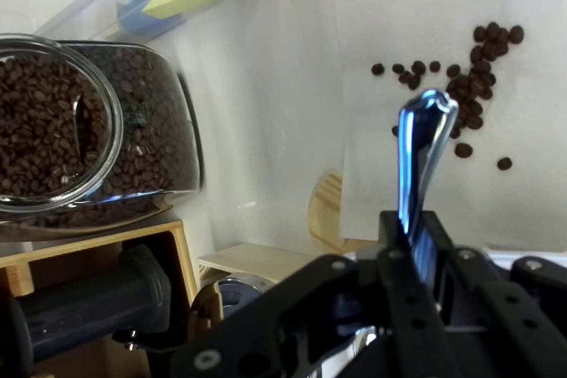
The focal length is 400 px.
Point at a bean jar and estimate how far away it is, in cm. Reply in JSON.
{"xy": [108, 92], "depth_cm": 30.2}
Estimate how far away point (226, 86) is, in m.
0.385
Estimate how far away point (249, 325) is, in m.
0.094
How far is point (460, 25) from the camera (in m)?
0.261
